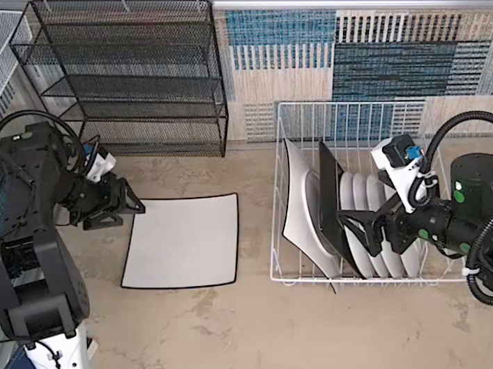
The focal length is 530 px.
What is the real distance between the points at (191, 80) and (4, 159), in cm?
48.3
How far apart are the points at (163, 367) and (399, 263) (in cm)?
43.9
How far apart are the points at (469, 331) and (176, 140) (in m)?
0.765
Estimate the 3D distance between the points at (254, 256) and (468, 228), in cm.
52.4
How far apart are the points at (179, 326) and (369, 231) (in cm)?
46.4
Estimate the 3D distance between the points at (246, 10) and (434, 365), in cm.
73.1
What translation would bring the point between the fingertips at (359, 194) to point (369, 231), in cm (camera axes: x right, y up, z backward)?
0.2, -4.6, 9.3
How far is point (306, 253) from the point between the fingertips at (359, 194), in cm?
15.3
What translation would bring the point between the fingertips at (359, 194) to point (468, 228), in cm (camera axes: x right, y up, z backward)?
11.1, -3.9, 13.8
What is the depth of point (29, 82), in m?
1.102
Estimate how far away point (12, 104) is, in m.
1.073
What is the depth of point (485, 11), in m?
1.025
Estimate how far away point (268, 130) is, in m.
1.248
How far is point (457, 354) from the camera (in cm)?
91.4
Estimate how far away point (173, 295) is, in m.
0.989
